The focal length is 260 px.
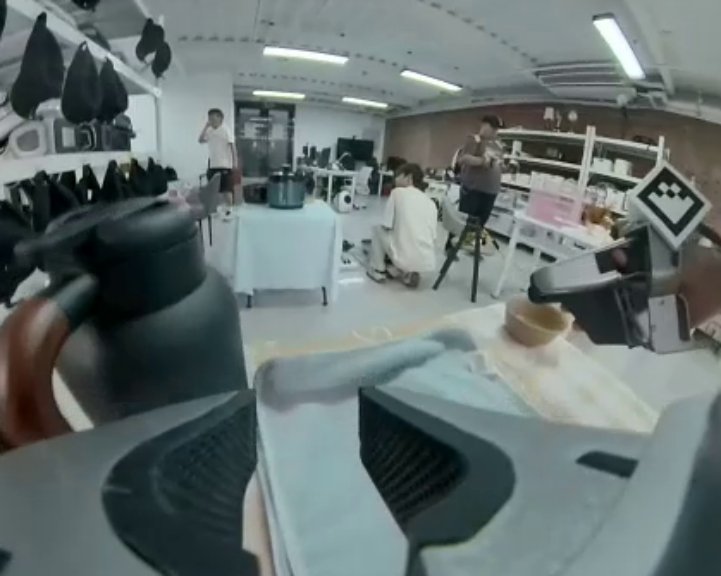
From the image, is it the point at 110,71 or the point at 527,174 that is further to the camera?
the point at 527,174

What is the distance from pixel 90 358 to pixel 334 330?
60.56 inches

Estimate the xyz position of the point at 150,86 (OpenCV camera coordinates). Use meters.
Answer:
(-1.191, -1.191, 0.945)

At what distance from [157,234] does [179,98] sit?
5.715 metres

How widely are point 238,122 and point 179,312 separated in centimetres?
625.1

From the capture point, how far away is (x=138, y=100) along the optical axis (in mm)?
2817

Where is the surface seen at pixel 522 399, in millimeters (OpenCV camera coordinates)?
(215, 147, 317)

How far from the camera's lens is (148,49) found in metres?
0.755

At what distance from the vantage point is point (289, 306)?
1747mm

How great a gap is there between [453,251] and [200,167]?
4.762 m

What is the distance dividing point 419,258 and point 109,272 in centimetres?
208.7

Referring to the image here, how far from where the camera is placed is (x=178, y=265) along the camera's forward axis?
117 millimetres

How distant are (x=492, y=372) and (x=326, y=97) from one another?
6.330 metres

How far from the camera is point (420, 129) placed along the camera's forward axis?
5423 millimetres

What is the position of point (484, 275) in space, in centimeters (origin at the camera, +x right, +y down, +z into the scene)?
(134.5, -11.4, 277.8)

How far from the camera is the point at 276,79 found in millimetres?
4331

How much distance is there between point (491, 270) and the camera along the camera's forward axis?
2937 millimetres

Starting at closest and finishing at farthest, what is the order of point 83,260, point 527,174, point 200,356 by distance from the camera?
point 83,260 → point 200,356 → point 527,174

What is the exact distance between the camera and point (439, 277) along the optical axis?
7.616 ft

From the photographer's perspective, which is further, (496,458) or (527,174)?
(527,174)

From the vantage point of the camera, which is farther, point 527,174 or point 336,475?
point 527,174

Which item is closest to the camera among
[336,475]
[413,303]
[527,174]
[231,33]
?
[336,475]

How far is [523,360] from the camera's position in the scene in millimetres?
388
